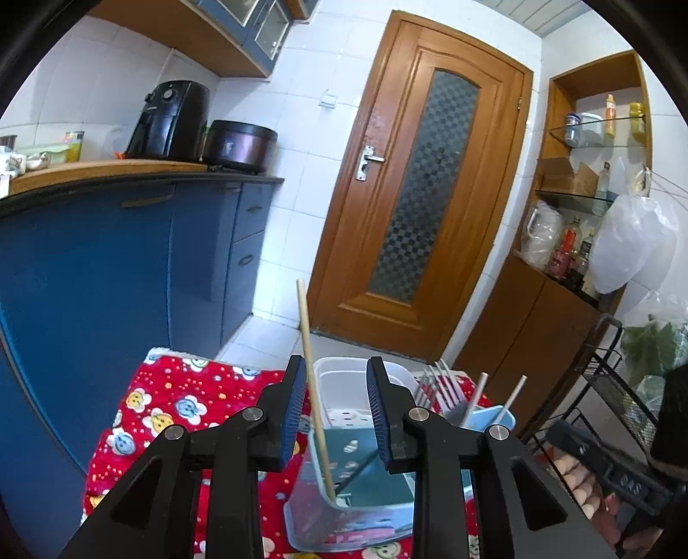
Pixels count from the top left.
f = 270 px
Is the surface at column 482, row 372 less than 26 inches out from the lens?
nope

Say which is more distant from the camera: the surface at column 245, row 348 or the surface at column 250, row 170.
surface at column 245, row 348

Tell me how far into the scene the surface at column 199, row 191 sits, measured from the camera. Answer in inches. Number only.
23.7

Where along the depth axis is the surface at column 177, row 350, counting from the camera, in inches? Number only.
28.1

For this image, determine the depth of the surface at column 328, row 354. Answer in inches. Number only.
54.8

For this image, determine the depth of the surface at column 391, row 353. Answer in inches. Number only.
60.2

What's the straight distance from the surface at column 391, row 353 over to the surface at column 482, row 372, in inches? Number only.
22.6

